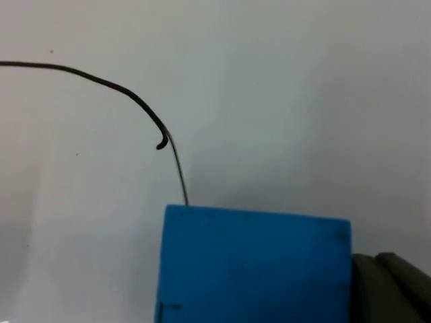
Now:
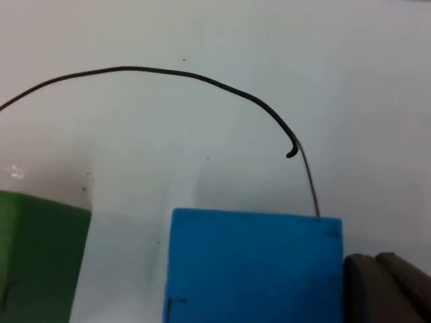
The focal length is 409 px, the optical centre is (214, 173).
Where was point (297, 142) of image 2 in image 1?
[167, 133]
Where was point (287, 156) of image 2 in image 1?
[157, 148]
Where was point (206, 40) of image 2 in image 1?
[76, 30]
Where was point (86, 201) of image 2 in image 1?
out of view
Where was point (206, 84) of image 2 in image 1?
[76, 76]
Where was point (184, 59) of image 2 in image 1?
[51, 51]
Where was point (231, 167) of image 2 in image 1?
[103, 162]
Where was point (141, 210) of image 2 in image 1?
[10, 212]
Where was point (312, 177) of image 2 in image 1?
[184, 168]
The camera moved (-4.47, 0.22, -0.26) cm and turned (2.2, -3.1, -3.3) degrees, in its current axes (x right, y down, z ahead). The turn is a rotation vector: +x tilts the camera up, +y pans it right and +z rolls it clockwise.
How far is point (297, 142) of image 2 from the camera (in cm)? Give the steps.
Same point in image 1: (167, 133)
Lens distortion: small
Without the rotation = (167, 133) rotated by (-2.2, 3.1, 3.3) degrees = (191, 147)
Parallax in x = 191 - 297 = -106 px
Pixels from centre = 191 - 214 = -23 px
Depth = (focal length * move right - pixels from centre * move ahead) / parallax = (409 * (-4.47) - (-23) * (-0.26)) / (-106) = (-1828.23 - 5.98) / (-106) = -1834.21 / (-106) = 17.3 cm
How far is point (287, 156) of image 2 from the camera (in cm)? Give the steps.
Same point in image 1: (157, 148)
Lens distortion: small
Without the rotation = (157, 148) rotated by (-2.2, 3.1, 3.3) degrees = (181, 161)
Parallax in x = 181 - 287 = -106 px
Pixels from centre = 181 - 214 = -33 px
Depth = (focal length * move right - pixels from centre * move ahead) / parallax = (409 * (-4.47) - (-33) * (-0.26)) / (-106) = (-1828.23 - 8.58) / (-106) = -1836.81 / (-106) = 17.3 cm
